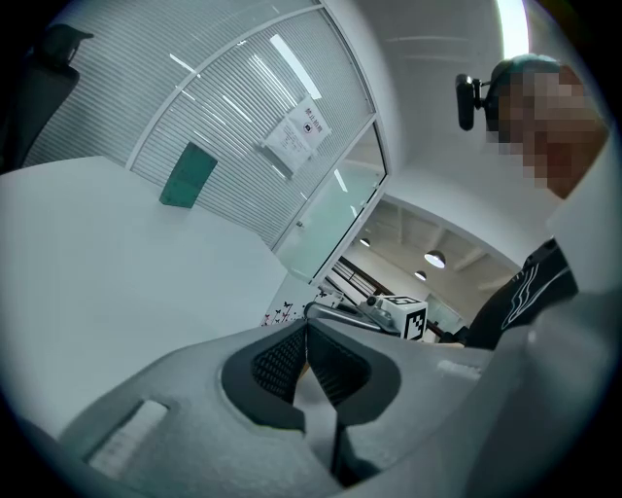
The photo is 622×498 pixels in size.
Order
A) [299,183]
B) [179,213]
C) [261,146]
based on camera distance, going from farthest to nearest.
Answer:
[299,183] → [261,146] → [179,213]

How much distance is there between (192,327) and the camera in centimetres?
19.2

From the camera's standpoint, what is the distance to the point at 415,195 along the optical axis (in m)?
1.745

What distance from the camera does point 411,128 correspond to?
5.307 feet

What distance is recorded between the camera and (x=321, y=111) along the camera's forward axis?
841 mm

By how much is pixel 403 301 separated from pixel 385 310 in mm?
37

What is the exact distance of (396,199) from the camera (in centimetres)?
193.8

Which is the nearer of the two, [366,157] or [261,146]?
[261,146]

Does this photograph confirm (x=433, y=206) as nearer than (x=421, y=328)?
No

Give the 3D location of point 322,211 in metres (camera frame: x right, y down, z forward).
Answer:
(0.163, -0.449, 1.844)

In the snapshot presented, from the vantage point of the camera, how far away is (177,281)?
9.48 inches

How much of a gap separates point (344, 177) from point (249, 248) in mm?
1563

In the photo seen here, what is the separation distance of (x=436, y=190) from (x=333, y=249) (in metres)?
1.725

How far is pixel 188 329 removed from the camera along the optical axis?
18.2 cm

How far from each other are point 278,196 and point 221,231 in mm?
533

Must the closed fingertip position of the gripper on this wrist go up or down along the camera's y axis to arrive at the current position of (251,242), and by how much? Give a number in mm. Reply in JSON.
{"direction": "up", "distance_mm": 75}

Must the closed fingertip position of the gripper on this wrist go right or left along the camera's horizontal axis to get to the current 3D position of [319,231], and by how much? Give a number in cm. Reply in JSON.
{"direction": "right", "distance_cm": 12.3}

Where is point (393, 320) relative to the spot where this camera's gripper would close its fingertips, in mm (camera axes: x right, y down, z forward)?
(119, 59, 82)

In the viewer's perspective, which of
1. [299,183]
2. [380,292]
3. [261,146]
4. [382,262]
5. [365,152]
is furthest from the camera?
[382,262]

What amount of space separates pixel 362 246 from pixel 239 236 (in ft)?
17.972

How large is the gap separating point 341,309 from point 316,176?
1122 millimetres

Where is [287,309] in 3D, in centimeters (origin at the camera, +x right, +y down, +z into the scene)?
(-3.0, 8.5, 18.7)

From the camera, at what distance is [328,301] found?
0.203 m

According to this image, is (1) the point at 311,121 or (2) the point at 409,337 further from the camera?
(1) the point at 311,121

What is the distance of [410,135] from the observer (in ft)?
5.552

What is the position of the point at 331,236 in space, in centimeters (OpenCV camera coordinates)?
(31.3, -13.6, 202.9)

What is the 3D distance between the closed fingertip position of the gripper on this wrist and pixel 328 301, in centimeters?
9.9
